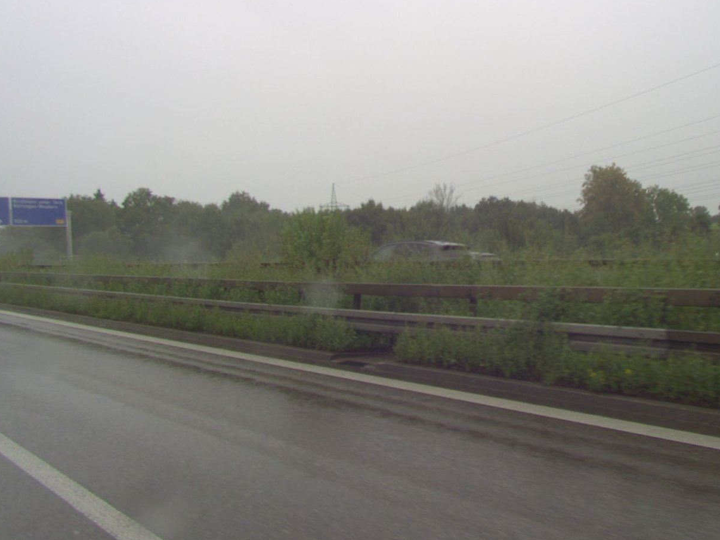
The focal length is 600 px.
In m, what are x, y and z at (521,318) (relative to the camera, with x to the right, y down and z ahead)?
(2.04, 0.60, 7.35)

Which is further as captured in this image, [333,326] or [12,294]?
[12,294]

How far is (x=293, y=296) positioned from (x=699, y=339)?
6.96 metres

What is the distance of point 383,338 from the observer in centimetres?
1009

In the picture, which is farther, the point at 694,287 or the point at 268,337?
the point at 268,337

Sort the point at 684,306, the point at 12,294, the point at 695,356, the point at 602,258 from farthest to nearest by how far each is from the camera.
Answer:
the point at 12,294 → the point at 602,258 → the point at 684,306 → the point at 695,356

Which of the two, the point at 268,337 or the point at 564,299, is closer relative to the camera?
the point at 564,299

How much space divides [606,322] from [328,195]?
25.2ft

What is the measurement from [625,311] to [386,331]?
12.0 feet

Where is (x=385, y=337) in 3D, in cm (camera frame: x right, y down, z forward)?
(43, 107, 979)

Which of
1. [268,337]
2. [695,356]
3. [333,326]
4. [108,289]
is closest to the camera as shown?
[695,356]

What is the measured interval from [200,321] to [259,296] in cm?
136

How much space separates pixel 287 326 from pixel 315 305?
580 millimetres

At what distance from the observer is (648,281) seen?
6262 millimetres

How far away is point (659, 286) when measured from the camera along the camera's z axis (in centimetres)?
689

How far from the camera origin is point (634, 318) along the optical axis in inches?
246

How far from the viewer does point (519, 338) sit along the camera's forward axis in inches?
272

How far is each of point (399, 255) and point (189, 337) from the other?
4546 millimetres

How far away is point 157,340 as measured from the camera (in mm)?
14045

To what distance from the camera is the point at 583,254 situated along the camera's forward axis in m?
7.82

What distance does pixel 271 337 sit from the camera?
418 inches

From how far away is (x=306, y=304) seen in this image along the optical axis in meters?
11.1

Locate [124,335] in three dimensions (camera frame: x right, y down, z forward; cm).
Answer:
(-490, 133, 1333)
